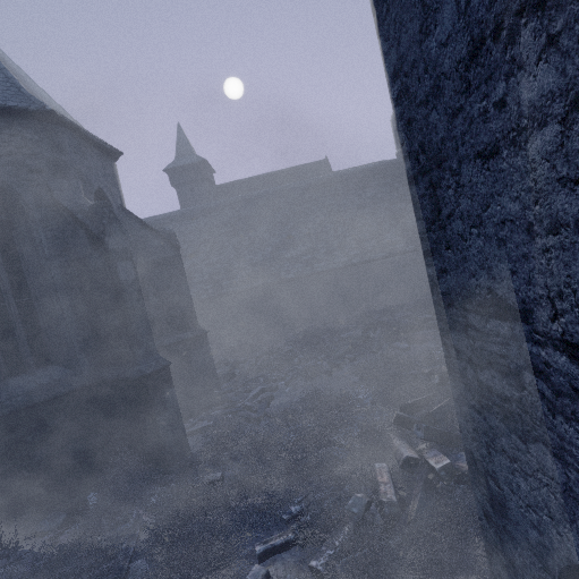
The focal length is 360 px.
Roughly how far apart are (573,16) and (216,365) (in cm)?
1433

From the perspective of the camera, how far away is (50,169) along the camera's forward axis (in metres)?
7.16

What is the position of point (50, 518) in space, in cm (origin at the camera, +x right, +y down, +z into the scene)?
(-407, 392, 641)

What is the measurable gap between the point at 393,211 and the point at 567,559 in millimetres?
21449

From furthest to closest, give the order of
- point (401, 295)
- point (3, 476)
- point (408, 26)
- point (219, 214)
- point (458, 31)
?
point (219, 214), point (401, 295), point (3, 476), point (408, 26), point (458, 31)

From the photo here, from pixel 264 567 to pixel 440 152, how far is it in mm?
5112

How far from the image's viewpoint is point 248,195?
84.9 feet

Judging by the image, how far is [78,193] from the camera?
761 cm

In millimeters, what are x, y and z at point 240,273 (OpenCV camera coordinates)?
(-2696, -890, 20639)

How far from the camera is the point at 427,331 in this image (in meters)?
12.8

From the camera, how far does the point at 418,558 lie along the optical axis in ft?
12.8

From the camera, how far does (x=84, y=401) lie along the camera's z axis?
276 inches

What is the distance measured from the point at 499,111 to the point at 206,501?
6.33 metres

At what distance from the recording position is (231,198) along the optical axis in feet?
85.0

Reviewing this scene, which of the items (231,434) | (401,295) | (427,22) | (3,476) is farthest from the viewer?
(401,295)

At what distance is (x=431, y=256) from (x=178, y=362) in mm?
8765

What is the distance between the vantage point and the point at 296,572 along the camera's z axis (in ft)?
14.4

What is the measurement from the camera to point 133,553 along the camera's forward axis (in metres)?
5.21

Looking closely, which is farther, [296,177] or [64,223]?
[296,177]

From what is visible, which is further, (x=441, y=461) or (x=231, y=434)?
(x=231, y=434)

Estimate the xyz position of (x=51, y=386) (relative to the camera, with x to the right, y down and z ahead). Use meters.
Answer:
(-4.31, 1.78, 6.82)

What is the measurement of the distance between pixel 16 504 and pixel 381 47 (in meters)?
8.29

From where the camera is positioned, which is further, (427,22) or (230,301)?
(230,301)
